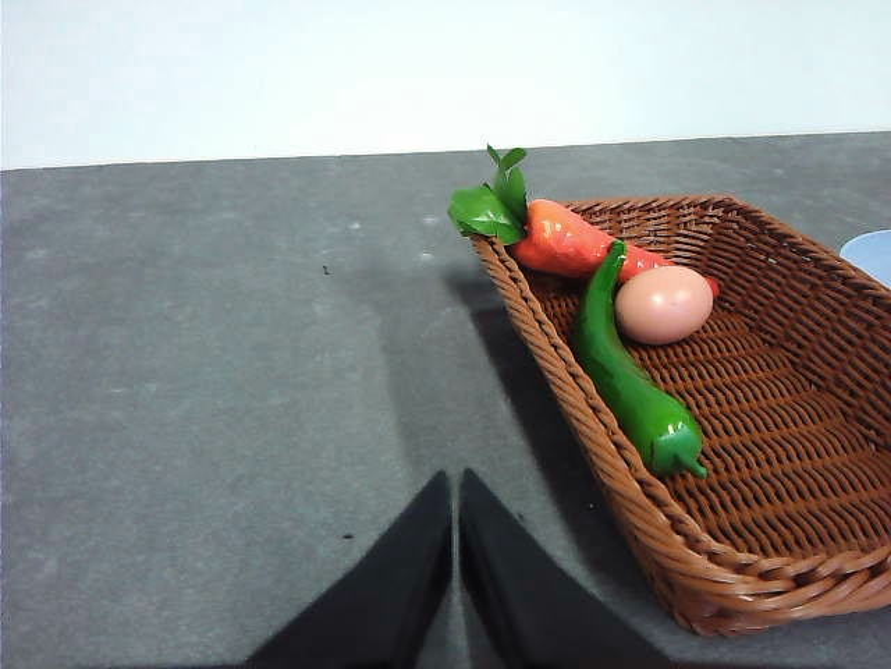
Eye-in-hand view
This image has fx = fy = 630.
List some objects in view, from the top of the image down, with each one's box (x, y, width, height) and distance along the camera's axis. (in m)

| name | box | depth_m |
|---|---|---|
| brown wicker basket | [472, 195, 419, 439] | 0.343 |
| orange carrot | [510, 199, 165, 83] | 0.369 |
| green chili pepper | [575, 240, 132, 238] | 0.255 |
| pink egg | [615, 266, 98, 78] | 0.346 |

